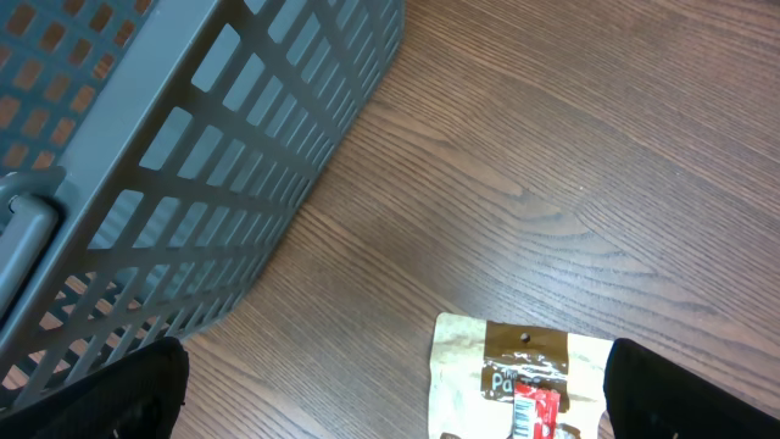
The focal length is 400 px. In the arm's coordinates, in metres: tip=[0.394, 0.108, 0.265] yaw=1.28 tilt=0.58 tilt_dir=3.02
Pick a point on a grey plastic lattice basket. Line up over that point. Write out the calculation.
Grey plastic lattice basket: pixel (210, 123)
Spot straight below the gripper: (423, 289)
Error right in the image ≈ -0.082 m
Error up in the image ≈ 0.081 m
Image right, in the arm's axes = (cos(yaw), sin(yaw)) = (cos(1.28), sin(1.28)) = (0.287, 0.958)
Image up, in the arm's axes = (-sin(yaw), cos(yaw)) = (-0.958, 0.287)
Move = error right × image right + error up × image up = -0.082 × (0.287, 0.958) + 0.081 × (-0.958, 0.287) = (-0.101, -0.055) m
New position = tip + move = (0.394, 0.108) + (-0.101, -0.055) = (0.293, 0.053) m
Distance to move = √((-0.101)² + (-0.055)²) = 0.115 m
Already lined up (within 0.02 m)? 0.115 ≥ 0.02, so no
